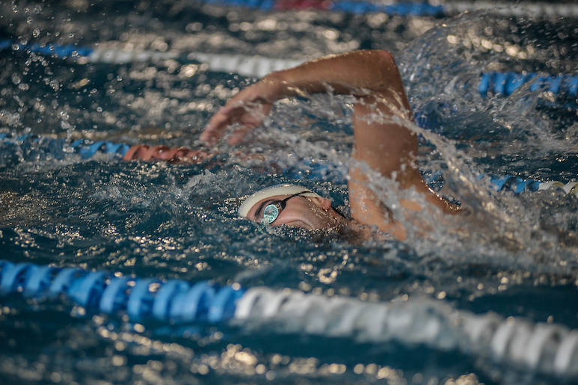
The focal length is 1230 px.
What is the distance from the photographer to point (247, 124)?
13.9 feet

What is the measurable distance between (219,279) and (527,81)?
11.0 feet

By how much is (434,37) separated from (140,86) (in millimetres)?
2066

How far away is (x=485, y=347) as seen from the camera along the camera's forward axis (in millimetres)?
3086

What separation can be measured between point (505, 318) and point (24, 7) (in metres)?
8.47

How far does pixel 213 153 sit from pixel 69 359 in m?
2.11

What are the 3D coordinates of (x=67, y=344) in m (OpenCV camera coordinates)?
(-0.62, 0.42, 3.43)

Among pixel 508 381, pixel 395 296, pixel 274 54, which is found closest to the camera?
pixel 508 381

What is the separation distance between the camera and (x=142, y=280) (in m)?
3.78

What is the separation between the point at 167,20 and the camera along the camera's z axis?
34.9 ft

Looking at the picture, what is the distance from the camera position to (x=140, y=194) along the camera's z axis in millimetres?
5233

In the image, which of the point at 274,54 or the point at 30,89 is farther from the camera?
the point at 274,54

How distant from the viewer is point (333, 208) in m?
4.63

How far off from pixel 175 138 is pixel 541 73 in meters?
2.38

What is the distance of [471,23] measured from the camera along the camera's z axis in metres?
8.06

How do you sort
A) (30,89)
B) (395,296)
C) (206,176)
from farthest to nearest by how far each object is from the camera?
(30,89) > (206,176) > (395,296)

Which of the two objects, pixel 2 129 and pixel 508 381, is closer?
pixel 508 381

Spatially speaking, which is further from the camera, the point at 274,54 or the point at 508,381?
the point at 274,54

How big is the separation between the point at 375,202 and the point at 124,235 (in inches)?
40.1

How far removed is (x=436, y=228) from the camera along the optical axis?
3984 mm

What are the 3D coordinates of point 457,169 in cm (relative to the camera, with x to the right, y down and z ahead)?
(57, -8, 416)

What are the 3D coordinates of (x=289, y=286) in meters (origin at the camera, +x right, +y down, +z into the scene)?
(0.00, 0.30, 3.86)

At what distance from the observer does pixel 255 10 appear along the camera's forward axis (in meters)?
11.4
